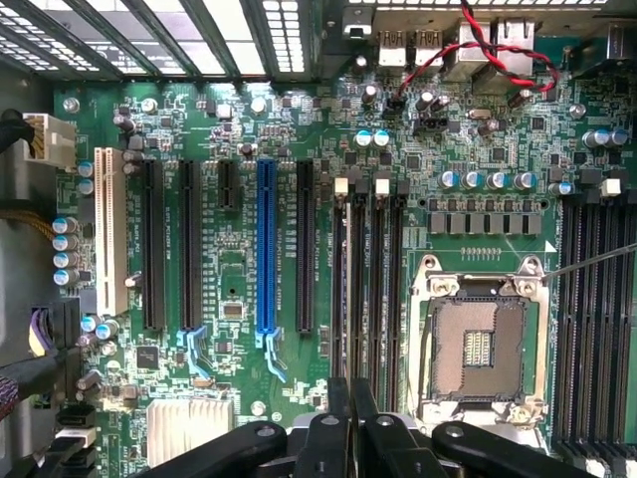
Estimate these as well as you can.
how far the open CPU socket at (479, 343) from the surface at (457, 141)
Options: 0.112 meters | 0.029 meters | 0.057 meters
0.112 meters
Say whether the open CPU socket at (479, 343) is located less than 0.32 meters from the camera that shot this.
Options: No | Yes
Yes
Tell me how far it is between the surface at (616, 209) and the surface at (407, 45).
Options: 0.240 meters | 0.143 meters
0.143 meters
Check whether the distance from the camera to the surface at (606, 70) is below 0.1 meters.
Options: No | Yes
No
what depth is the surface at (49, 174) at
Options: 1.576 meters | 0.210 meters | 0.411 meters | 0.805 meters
0.210 meters
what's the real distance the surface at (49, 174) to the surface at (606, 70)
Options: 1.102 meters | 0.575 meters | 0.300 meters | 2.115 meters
0.300 meters
